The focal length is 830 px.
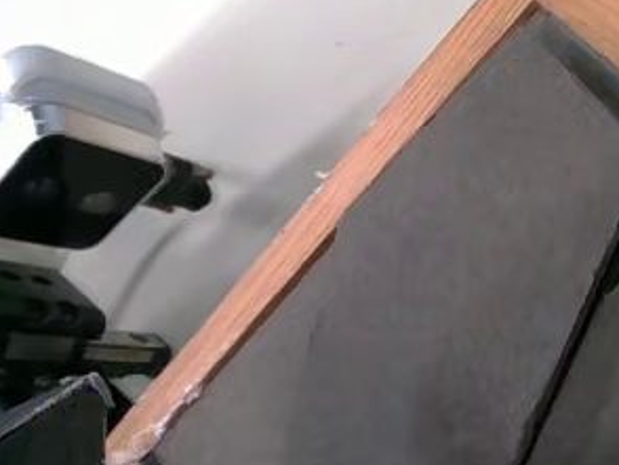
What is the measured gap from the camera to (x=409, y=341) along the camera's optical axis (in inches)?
5.69

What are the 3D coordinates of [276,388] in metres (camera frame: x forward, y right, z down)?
(0.164, -0.007, 0.031)

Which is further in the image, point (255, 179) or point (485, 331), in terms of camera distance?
point (255, 179)

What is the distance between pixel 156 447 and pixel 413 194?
0.282 feet

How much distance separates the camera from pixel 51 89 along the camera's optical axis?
19.7 cm

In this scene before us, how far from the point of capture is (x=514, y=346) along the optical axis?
0.433ft

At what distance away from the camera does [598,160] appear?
0.13 metres

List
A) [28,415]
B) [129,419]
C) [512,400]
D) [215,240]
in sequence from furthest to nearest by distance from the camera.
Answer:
[215,240], [129,419], [512,400], [28,415]

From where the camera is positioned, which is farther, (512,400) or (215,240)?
(215,240)

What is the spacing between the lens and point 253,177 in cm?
33.0

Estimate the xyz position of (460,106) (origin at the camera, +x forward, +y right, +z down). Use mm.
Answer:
(147, 26, -22)

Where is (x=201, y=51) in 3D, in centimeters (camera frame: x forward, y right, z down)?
(39.8, -5.1, -8.5)

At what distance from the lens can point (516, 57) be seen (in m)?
0.14

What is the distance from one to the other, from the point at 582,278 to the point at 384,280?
0.120 ft

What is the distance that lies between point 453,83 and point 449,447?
0.207ft

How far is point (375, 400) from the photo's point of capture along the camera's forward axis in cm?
14.8

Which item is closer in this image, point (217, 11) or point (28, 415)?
point (28, 415)

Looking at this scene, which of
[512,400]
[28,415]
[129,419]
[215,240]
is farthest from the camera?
[215,240]

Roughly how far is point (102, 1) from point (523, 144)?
393 millimetres

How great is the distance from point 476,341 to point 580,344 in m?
0.02

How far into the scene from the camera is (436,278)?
0.14 m

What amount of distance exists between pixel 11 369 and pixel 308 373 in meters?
0.10

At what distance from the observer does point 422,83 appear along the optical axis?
153 mm
